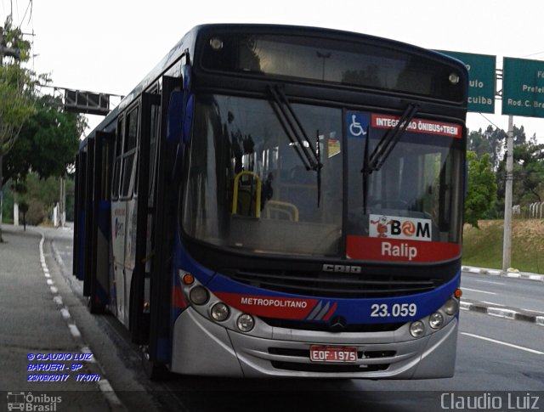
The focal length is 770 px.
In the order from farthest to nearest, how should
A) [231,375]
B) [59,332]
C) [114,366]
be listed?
[59,332] → [114,366] → [231,375]

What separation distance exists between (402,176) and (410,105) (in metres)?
0.61

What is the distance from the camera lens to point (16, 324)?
11180 millimetres

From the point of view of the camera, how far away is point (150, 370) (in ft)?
24.6

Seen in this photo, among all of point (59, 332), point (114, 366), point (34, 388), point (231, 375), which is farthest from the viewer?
point (59, 332)

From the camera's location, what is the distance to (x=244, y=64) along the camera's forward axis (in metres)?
6.12

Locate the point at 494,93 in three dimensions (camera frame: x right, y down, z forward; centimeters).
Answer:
(744, -379, 2566)

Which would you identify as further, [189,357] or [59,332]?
[59,332]

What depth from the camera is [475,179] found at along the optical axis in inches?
2004

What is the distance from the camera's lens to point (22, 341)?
9.77 meters

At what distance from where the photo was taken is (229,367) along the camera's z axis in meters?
5.82

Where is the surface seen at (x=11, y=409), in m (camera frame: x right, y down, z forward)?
(-2.21, 1.73, 6.50)

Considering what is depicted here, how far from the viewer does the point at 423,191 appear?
20.9ft

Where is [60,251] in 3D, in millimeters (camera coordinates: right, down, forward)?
(-8908, 1900, 32312)

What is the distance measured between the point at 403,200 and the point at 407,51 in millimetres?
1294

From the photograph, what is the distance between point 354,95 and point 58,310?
841cm

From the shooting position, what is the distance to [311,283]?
19.4 ft

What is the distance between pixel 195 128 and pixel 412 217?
1.91 m

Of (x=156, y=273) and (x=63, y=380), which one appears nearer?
(x=156, y=273)

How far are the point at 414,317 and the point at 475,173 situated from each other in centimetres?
4683

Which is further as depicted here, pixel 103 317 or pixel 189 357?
pixel 103 317

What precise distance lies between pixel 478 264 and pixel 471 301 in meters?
27.7

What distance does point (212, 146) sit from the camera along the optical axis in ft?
19.6
